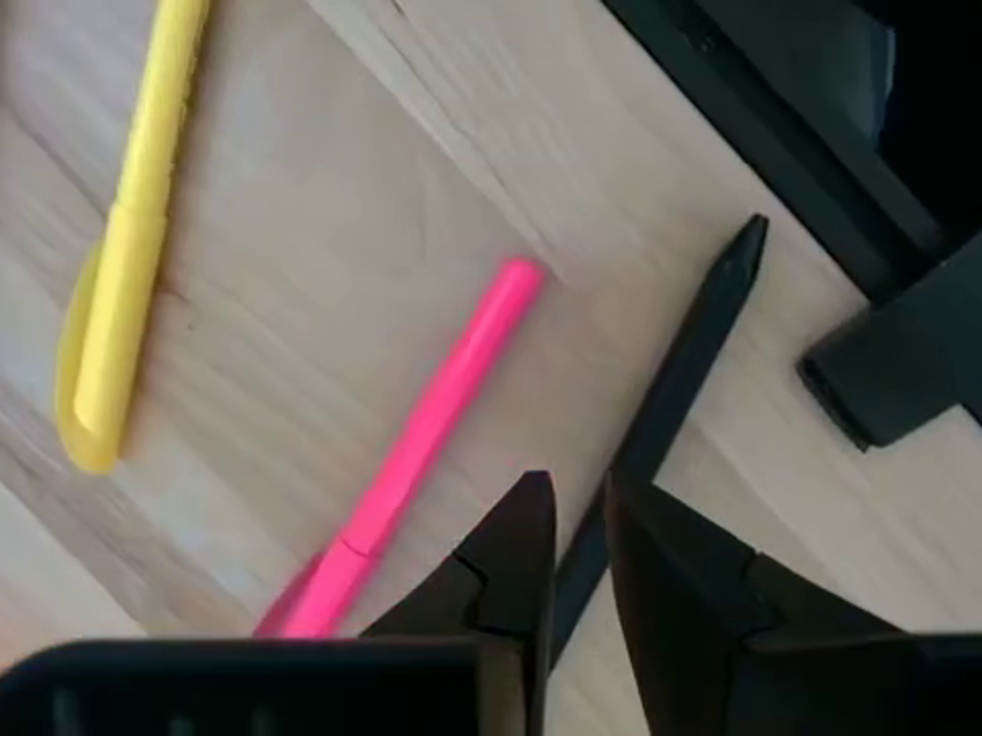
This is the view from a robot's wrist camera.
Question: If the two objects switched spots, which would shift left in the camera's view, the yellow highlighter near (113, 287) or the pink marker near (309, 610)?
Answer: the pink marker

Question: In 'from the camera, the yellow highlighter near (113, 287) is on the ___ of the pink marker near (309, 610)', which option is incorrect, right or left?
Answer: right

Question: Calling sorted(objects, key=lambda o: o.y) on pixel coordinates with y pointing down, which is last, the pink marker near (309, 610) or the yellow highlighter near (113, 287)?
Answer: the pink marker

